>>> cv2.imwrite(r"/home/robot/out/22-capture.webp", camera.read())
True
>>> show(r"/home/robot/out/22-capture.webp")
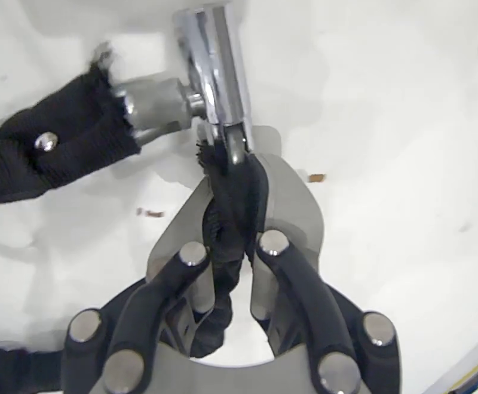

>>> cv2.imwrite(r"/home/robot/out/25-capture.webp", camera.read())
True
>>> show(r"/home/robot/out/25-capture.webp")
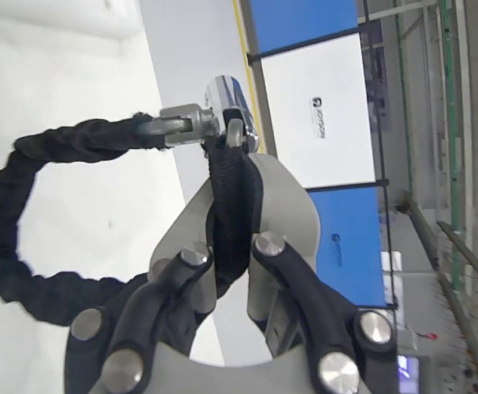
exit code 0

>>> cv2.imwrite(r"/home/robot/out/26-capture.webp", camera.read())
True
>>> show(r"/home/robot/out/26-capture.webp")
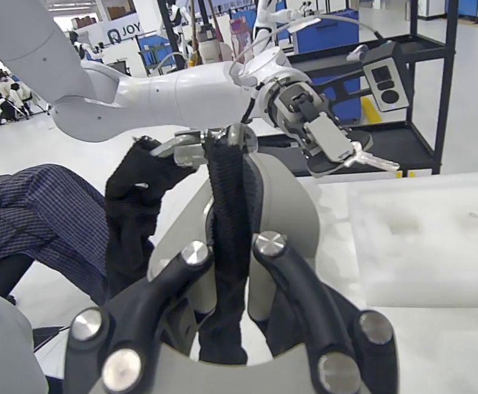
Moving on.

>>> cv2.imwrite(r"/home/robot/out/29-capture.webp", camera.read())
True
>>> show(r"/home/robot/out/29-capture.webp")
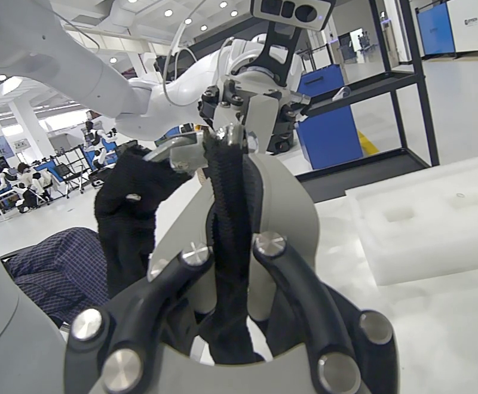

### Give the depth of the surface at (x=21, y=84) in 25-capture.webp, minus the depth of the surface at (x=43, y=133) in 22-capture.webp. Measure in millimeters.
191

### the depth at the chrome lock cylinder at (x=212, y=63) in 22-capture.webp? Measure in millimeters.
80

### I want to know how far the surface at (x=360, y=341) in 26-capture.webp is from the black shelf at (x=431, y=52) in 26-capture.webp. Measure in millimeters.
914

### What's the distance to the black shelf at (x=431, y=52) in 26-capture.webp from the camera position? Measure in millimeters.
717

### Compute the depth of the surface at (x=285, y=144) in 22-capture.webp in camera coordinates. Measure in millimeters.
126

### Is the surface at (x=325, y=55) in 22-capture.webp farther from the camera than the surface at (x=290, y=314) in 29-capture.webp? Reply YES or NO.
YES

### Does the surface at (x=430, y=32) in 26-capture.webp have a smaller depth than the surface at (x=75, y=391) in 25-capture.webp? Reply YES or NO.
NO

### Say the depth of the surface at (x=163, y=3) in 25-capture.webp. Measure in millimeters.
1557

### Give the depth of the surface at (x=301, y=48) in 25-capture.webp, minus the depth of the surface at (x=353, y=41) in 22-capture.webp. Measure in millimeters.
2527

